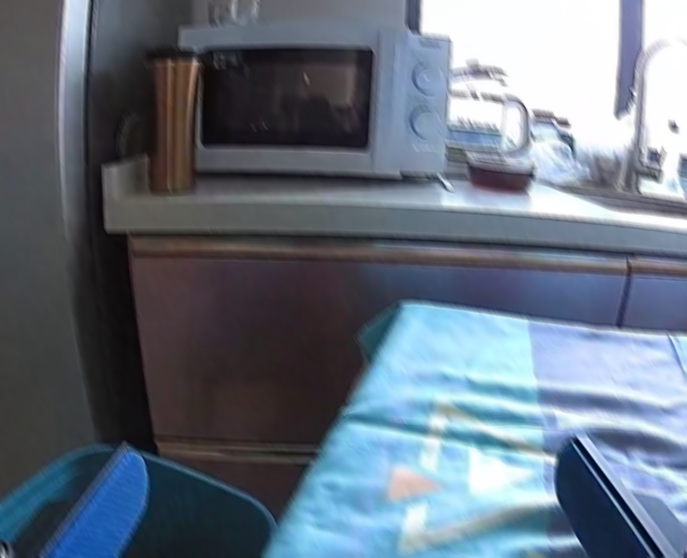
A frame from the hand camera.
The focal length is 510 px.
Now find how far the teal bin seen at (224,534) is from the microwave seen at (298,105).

It's about 64.5cm.

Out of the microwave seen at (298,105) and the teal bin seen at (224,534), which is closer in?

the teal bin

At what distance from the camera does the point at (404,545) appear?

Looks like 22.0cm.

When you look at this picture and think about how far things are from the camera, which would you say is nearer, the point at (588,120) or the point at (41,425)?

The point at (41,425) sits closer.

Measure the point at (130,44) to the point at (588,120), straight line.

~103.1cm

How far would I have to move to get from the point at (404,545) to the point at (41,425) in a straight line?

I'd say 60.1cm.

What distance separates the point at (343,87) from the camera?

76.0cm or so.

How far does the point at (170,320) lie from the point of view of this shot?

I'd say 66.9cm.

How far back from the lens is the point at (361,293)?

I'd say 66.9cm.

